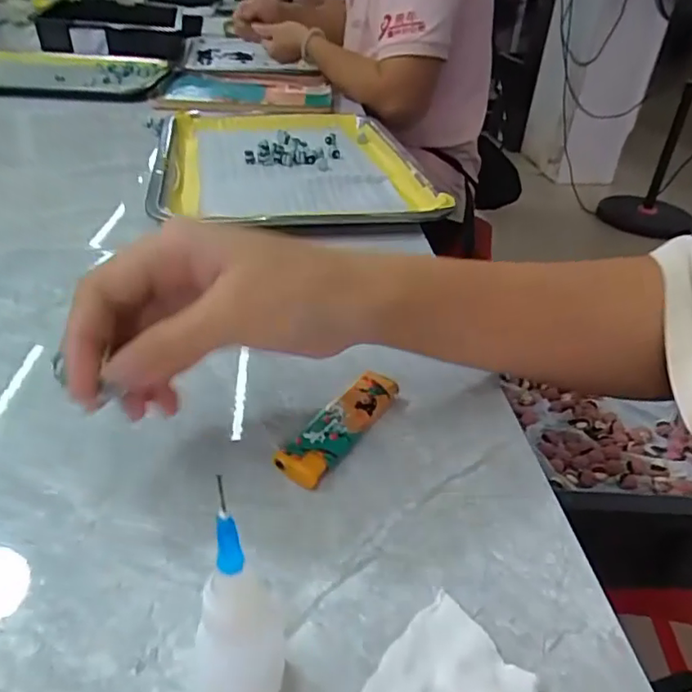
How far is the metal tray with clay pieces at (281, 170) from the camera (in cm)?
57.9
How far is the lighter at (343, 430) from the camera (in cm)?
26.9
